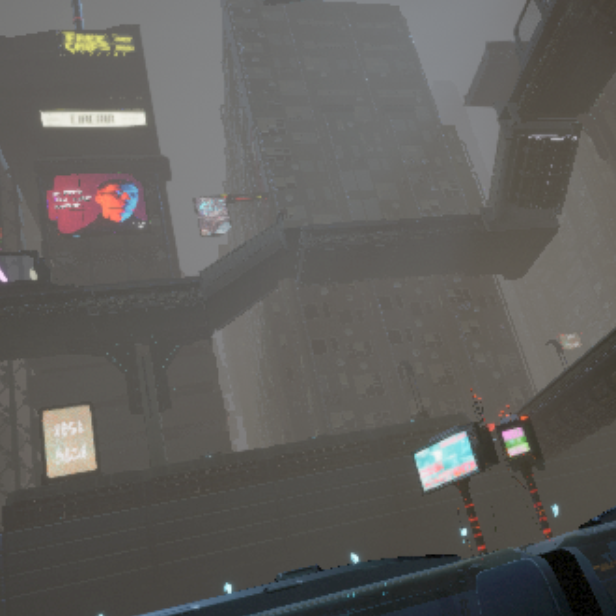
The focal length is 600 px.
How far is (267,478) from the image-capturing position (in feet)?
98.7

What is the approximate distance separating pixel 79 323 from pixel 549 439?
26011 millimetres

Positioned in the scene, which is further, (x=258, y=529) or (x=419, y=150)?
(x=419, y=150)

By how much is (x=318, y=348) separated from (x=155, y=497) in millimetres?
18860

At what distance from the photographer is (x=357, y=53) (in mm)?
63002

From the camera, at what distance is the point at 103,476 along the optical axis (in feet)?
98.4

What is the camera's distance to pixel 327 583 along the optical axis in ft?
19.7

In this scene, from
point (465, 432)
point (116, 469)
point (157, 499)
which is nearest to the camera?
point (465, 432)

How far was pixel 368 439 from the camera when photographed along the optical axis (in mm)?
31775

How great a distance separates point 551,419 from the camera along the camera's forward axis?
88.8 ft

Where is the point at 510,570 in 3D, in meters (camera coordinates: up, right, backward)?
(-3.03, 2.33, -6.27)

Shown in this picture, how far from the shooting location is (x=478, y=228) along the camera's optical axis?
1595 inches

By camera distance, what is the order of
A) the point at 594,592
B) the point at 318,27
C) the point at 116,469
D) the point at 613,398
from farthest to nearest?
the point at 318,27 → the point at 116,469 → the point at 613,398 → the point at 594,592

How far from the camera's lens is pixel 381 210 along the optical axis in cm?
5200

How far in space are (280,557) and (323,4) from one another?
56.8 m

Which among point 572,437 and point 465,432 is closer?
point 465,432

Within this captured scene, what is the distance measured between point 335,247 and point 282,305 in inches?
549

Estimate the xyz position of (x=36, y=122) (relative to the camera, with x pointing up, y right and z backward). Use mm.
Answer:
(13700, -20513, -53294)

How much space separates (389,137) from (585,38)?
86.3 ft

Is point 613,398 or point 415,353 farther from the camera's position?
point 415,353

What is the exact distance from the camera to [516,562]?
20.1 ft

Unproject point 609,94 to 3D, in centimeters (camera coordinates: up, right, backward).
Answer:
(1834, 2640, -5260)

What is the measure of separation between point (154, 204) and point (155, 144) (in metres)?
8.35
